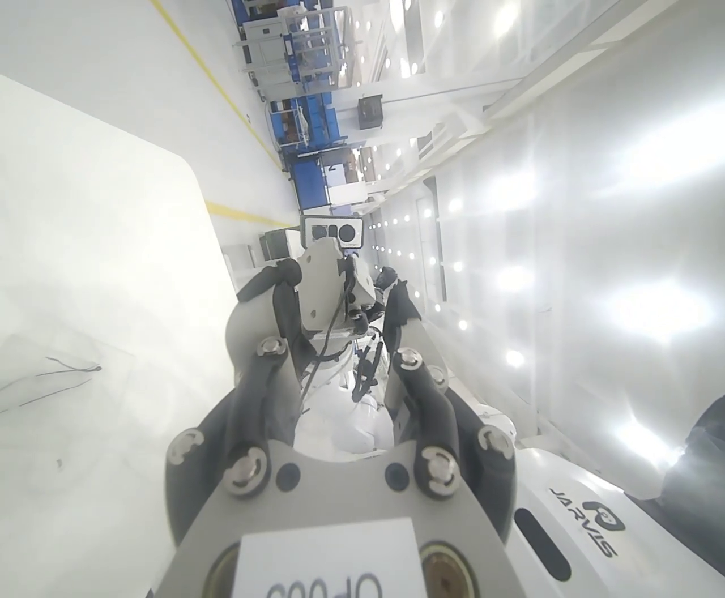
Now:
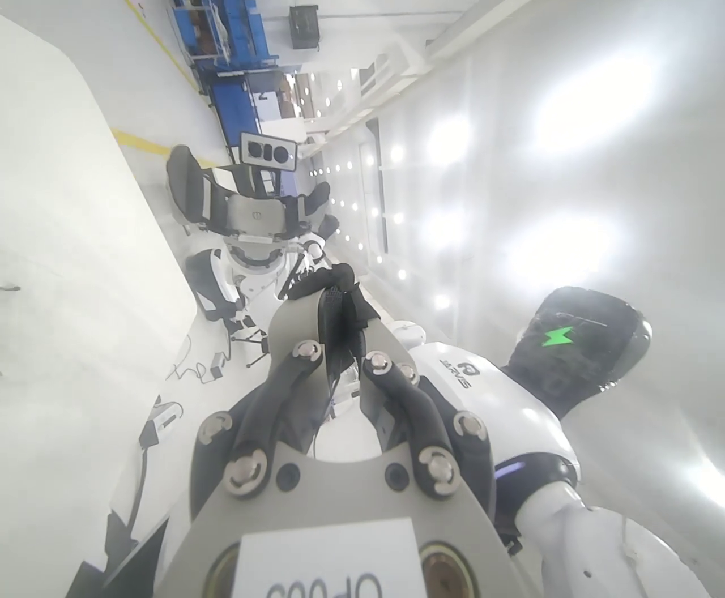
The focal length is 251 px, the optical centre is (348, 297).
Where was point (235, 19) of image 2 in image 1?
[315, 114]
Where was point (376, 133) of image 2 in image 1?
[433, 189]
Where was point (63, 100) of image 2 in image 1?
[176, 194]
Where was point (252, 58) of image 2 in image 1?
[326, 140]
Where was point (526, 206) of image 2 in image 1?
[619, 253]
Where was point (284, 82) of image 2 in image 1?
[350, 156]
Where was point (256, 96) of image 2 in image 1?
[326, 168]
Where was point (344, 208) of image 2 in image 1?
[400, 257]
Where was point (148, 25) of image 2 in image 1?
[250, 127]
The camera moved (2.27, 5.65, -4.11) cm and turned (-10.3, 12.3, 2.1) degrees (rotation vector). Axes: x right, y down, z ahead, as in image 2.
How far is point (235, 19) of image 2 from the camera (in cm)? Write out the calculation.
Same point in image 1: (315, 114)
Lens distortion: small
With the camera's turn undone = (315, 114) rotated by (10.3, -12.3, -2.1) degrees = (237, 20)
Disparity in x = 237 - 235 = 2 px, too small to triangulate
Estimated depth ≈ 432.0 cm
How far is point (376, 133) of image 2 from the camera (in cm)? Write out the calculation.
Same point in image 1: (433, 189)
Lens distortion: small
With the camera's turn undone = (433, 189) rotated by (10.3, -12.3, -2.1) degrees = (376, 135)
Disparity in y = 135 - 133 = 2 px, too small to triangulate
Estimated depth ≈ 638.8 cm
